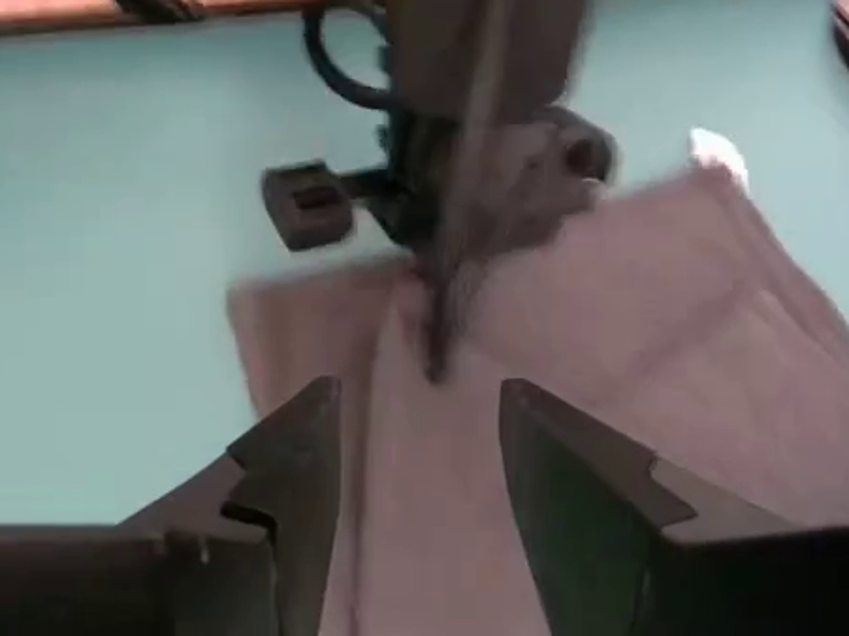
(1) How far does the hand have to reach forward to get level with the cloth at (659, 317)? Use a full sentence.
Solution: The forward distance from the fingertips along the gripper's axis to the cloth at (659, 317) is 266 millimetres.
(2) Should the hand be moved left or right to match up with the cloth at (659, 317)? Use a full sentence.
Solution: The cloth at (659, 317) lies to the gripper's right.
